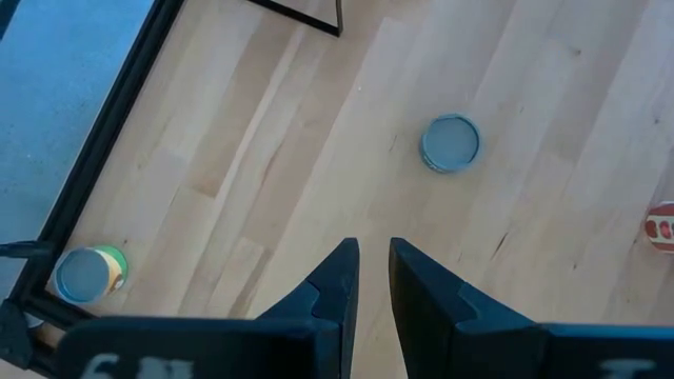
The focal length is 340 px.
Prompt: depth of point (318, 297)
Response: 0.066 metres.

Prompt: How far apart, point to point, are point (318, 297) and point (546, 184)?
Response: 0.418 metres.

Prompt: Depth of point (597, 272) from the viewer?
Response: 0.393 metres.

Prompt: How far into the scene is point (425, 298), counting from the camera?
Response: 0.070 metres.

Prompt: What is the depth value of point (546, 184)?
Response: 0.401 metres.

Prompt: Compute the depth of point (56, 222) in camera coordinates.
Response: 0.406 metres.

Prompt: Q: distance between point (96, 264) and point (279, 160)?
Response: 0.238 metres.

